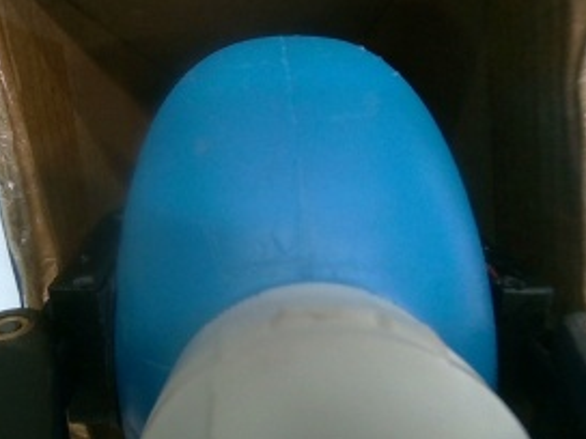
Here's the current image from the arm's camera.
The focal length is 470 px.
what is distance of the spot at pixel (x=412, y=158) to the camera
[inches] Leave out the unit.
3.2
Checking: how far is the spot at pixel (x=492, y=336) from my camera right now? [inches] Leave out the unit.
3.1
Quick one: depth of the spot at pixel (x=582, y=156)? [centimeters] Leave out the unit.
7.8
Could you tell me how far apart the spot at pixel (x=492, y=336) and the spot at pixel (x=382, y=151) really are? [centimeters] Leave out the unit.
3.4
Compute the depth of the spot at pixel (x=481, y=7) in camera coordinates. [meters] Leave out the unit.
0.103
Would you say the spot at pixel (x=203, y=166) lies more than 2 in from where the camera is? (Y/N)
Y
